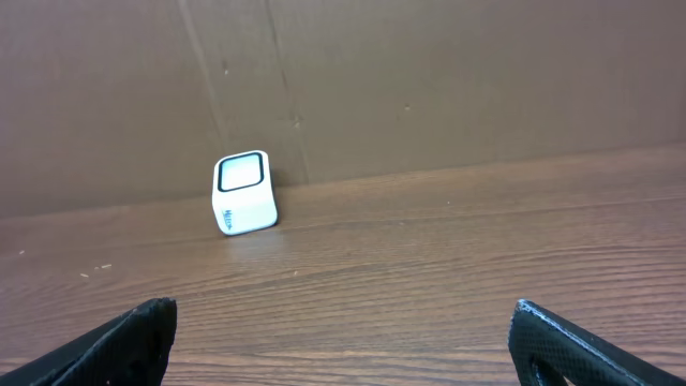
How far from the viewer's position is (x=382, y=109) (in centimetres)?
59.6

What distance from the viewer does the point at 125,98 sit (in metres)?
0.645

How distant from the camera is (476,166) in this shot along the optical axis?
60.6 centimetres

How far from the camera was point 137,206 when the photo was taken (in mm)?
717

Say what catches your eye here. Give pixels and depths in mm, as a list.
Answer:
- cardboard wall [430,74]: 562 mm

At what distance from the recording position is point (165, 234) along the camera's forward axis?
1.893ft

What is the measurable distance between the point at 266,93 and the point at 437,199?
0.343 m

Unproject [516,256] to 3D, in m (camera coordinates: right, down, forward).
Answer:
(0.193, 0.071, 0.380)

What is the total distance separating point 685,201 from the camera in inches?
16.39

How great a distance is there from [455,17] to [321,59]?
216 mm

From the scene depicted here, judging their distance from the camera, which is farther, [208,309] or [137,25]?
[137,25]

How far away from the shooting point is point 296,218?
21.58 inches

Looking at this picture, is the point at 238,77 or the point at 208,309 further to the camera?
the point at 238,77

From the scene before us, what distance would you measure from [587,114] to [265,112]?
539 mm

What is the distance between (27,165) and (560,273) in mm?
985

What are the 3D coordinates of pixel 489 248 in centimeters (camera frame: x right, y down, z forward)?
(17.3, 6.5, 40.1)

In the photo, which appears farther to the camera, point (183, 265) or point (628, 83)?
point (628, 83)

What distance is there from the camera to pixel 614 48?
512mm
